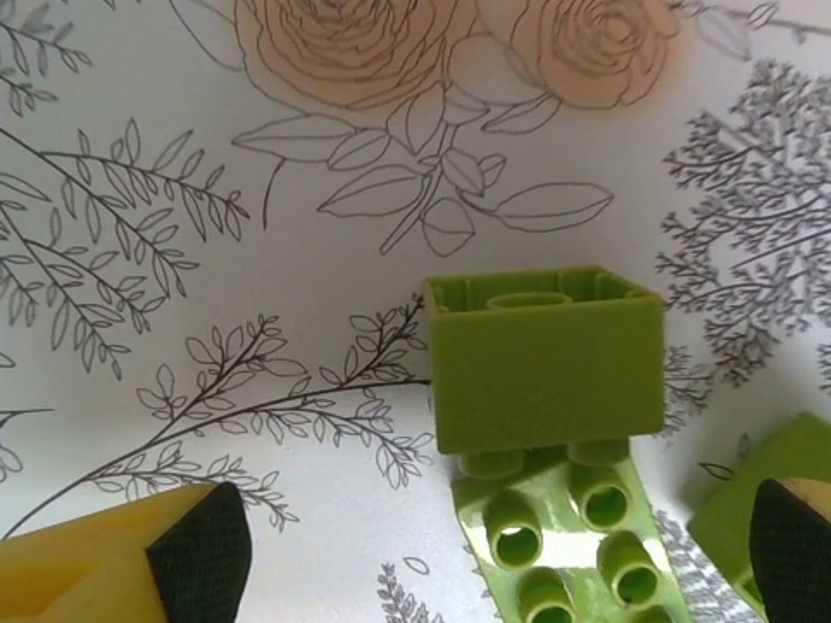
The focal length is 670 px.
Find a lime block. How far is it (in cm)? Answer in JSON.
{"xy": [538, 361], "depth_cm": 8.8}
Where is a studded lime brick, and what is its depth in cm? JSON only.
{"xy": [585, 592], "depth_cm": 11.8}
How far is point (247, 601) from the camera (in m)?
0.121
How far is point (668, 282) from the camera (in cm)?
12.2
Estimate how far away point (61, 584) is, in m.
0.071
